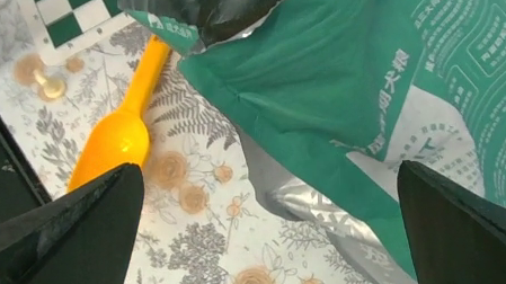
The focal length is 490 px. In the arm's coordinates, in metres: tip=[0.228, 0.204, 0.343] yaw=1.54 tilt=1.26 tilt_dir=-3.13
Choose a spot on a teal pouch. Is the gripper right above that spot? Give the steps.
Teal pouch: pixel (381, 67)
Spot straight below the gripper: (312, 264)
Offset right in the image ≈ 0.041 m
Offset up in the image ≈ 0.049 m
Image right, in the arm's axes = (cos(yaw), sin(yaw)) = (cos(1.54), sin(1.54)) = (0.031, 1.000)
Image up, in the arm's axes = (-sin(yaw), cos(yaw)) = (-1.000, 0.031)
Move = offset right * image right + offset up * image up = 0.041 * (0.031, 1.000) + 0.049 * (-1.000, 0.031) = (-0.048, 0.043) m
Target = tip + move = (0.228, 0.204) + (-0.048, 0.043) = (0.180, 0.247) m
Distance to move = sqrt((-0.048)^2 + 0.043^2) = 0.064 m
Lined up (within 0.02 m)? 0.064 >= 0.02, so no
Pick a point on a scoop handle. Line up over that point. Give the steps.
Scoop handle: pixel (149, 70)
Spot straight below the gripper: (312, 264)
Offset right in the image ≈ -0.164 m
Offset up in the image ≈ 0.194 m
Image right, in the arm's axes = (cos(yaw), sin(yaw)) = (cos(1.54), sin(1.54)) = (0.031, 1.000)
Image up, in the arm's axes = (-sin(yaw), cos(yaw)) = (-1.000, 0.031)
Move = offset right * image right + offset up * image up = -0.164 * (0.031, 1.000) + 0.194 * (-1.000, 0.031) = (-0.199, -0.158) m
Target = tip + move = (0.228, 0.204) + (-0.199, -0.158) = (0.029, 0.046) m
Distance to move = sqrt((-0.199)^2 + (-0.158)^2) = 0.254 m
Lined up already (within 0.02 m)? 0.254 >= 0.02, so no
